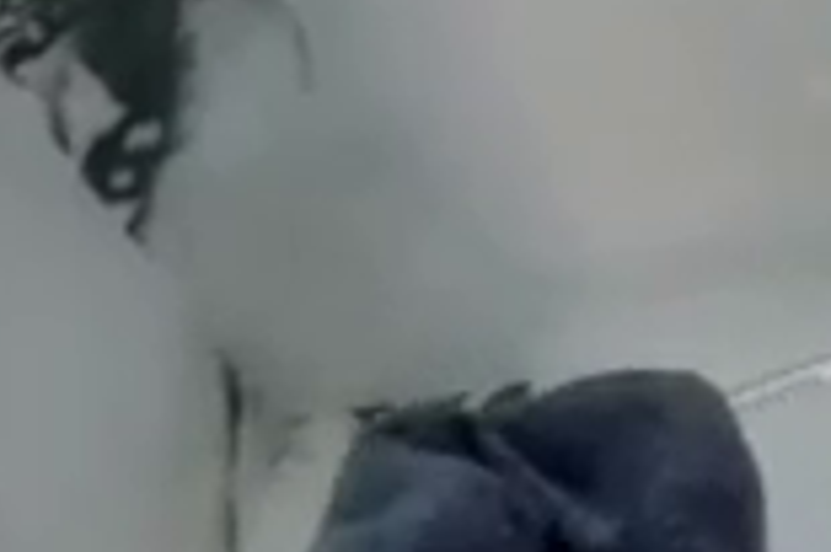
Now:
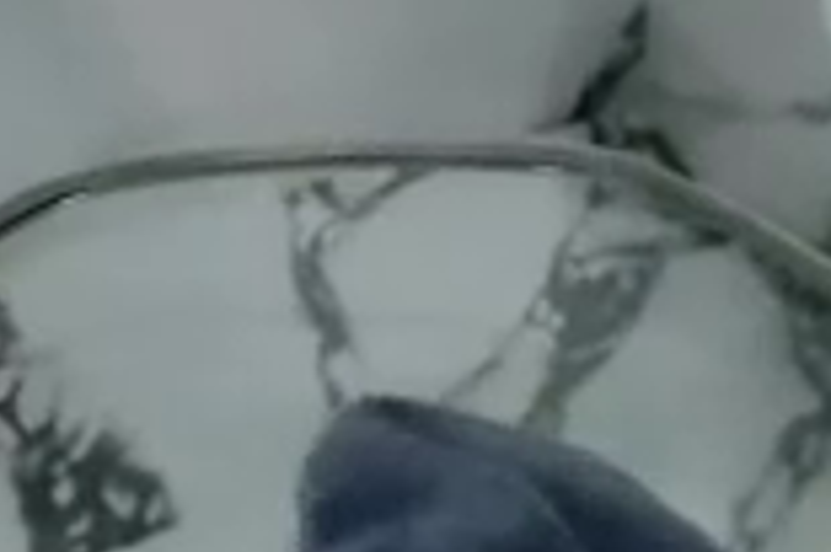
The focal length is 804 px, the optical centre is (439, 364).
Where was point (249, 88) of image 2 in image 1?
out of view
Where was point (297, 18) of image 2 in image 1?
out of view
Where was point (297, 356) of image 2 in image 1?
out of view
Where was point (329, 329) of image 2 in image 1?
out of view
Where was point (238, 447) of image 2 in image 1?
out of view
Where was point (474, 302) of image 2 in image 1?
out of view
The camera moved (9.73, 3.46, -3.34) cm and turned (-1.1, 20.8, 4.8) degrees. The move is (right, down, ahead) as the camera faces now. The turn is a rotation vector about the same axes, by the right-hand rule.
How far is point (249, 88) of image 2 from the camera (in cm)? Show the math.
In image 1: out of view, so can't triangulate
Depth ≈ 23.1 cm
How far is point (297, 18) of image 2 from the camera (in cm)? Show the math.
In image 1: out of view, so can't triangulate
Depth ≈ 21.8 cm
